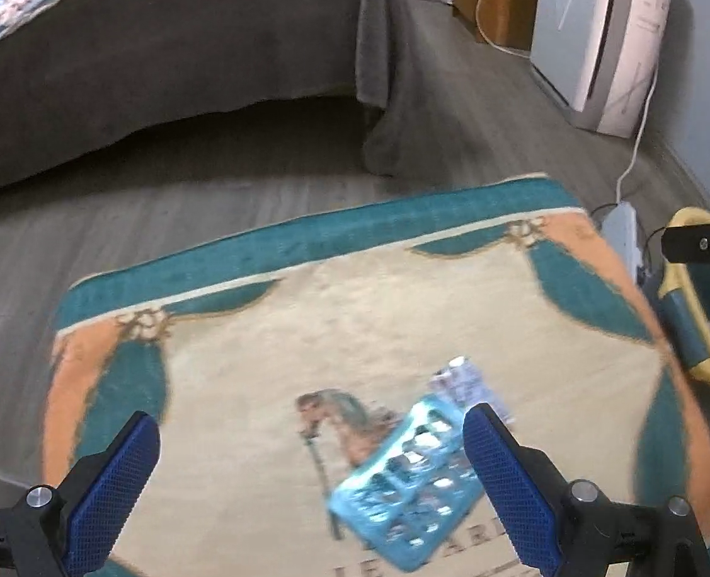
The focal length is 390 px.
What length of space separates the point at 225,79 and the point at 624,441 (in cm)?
77.6

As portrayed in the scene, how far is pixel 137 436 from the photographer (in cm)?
9.0

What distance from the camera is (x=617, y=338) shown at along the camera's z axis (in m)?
0.26

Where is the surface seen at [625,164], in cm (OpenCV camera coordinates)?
(73.4, -33.5, 81.8)

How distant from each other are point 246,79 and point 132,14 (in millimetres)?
274

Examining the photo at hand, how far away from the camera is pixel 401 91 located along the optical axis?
2.105 feet

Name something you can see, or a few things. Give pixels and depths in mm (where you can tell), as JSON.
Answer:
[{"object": "blue blister pack", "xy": [407, 495], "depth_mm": 202}, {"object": "grey cover", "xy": [155, 65], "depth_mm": 587}, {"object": "crumpled silvery wrapper", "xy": [467, 383], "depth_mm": 243}, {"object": "rug", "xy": [249, 367], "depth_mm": 260}, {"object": "white appliance", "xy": [596, 28]}]

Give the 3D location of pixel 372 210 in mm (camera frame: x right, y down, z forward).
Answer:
(16, -67, 330)

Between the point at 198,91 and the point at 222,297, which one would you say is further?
the point at 198,91

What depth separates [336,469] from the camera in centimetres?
22.1

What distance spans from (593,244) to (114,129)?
35.14 inches

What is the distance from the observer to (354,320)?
11.03 inches

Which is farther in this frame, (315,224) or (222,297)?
(315,224)

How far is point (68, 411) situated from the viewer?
0.23 metres

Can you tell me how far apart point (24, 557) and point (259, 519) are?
0.613 feet

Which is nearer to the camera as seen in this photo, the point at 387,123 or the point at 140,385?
the point at 140,385

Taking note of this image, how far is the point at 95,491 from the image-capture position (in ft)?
0.21

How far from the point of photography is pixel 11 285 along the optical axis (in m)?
0.60
